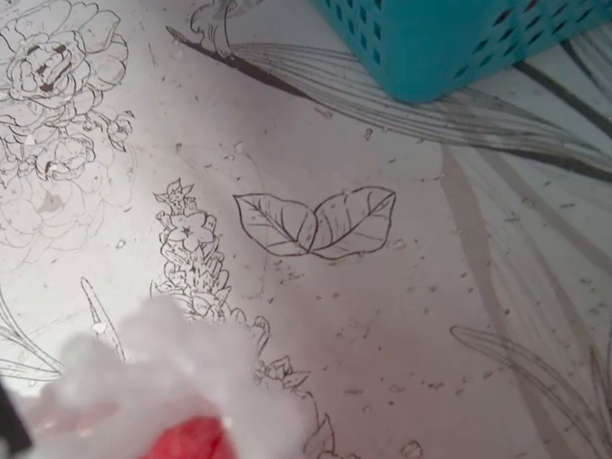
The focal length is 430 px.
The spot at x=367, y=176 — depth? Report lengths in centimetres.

19.9 centimetres.

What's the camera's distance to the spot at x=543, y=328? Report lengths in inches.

6.8 inches.

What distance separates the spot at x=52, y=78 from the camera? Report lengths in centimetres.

22.4 centimetres.

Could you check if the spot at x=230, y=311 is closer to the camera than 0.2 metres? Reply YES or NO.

YES.

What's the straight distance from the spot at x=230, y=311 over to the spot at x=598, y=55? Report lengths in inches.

7.5 inches.

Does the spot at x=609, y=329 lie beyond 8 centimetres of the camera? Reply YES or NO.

YES.

